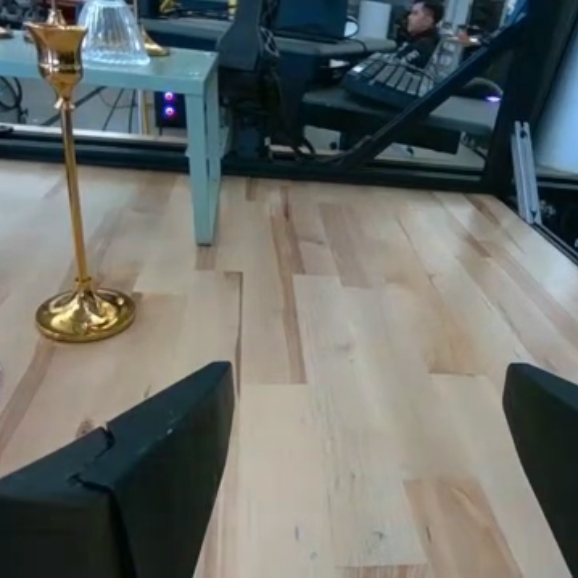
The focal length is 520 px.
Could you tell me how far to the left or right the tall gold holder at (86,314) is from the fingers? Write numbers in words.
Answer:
Left: one hundred sixty-nine millimetres.
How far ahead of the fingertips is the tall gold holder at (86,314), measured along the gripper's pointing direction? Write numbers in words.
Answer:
Two hundred twenty-one millimetres.
